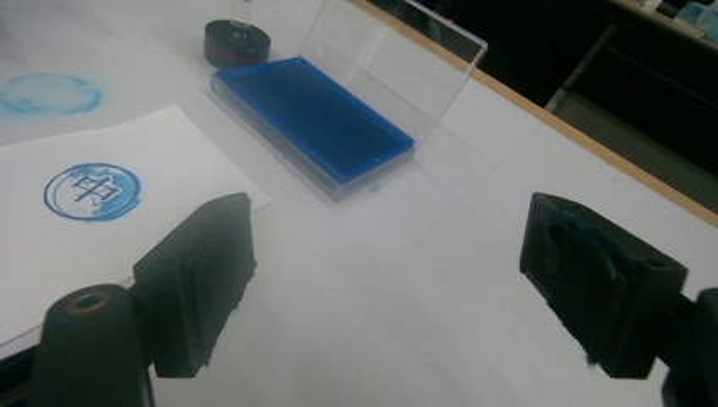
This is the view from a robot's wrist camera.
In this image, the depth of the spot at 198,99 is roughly 262 millimetres.
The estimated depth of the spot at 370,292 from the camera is 192 millimetres.
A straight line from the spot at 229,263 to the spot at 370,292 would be 120 millimetres long.
